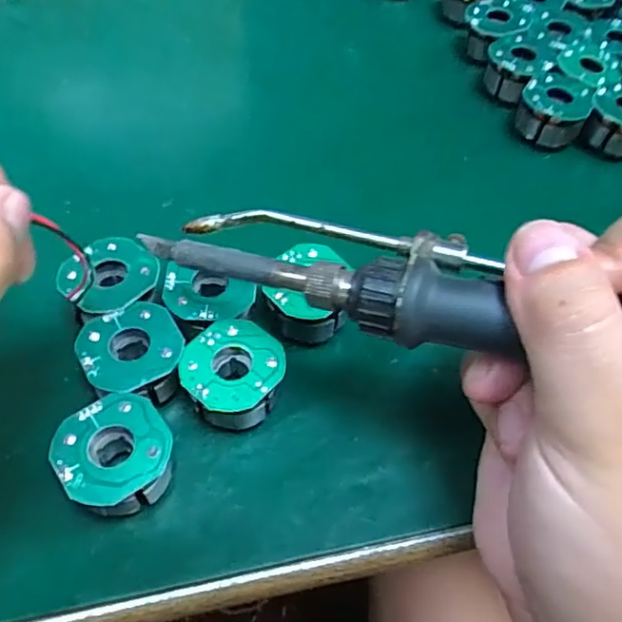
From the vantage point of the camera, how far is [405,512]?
179 mm

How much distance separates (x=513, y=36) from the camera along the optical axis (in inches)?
11.63

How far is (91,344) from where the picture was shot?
7.26 inches

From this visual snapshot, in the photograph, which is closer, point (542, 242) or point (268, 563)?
point (542, 242)

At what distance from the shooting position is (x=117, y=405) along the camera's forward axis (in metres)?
0.17

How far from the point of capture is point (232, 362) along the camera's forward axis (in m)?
0.19

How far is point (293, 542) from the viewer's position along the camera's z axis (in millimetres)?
172

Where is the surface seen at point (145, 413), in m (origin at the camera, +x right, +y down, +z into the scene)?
(-0.048, 0.030, 0.173)

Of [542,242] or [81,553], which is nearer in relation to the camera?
[542,242]

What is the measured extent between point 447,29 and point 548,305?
26.6 centimetres

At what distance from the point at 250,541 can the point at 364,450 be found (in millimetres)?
45

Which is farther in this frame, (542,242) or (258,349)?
(258,349)

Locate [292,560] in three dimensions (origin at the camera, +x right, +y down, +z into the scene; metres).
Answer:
(-0.005, 0.071, 0.169)

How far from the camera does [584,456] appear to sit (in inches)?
4.75

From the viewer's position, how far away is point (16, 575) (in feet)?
0.55

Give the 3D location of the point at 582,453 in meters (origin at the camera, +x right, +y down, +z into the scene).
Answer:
(0.055, 0.029, 0.121)

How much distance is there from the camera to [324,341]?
20.9 cm

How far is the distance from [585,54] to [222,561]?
0.28 metres

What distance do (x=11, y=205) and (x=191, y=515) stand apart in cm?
10.1

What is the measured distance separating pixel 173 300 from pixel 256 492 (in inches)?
2.64

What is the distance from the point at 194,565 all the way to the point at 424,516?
69 mm
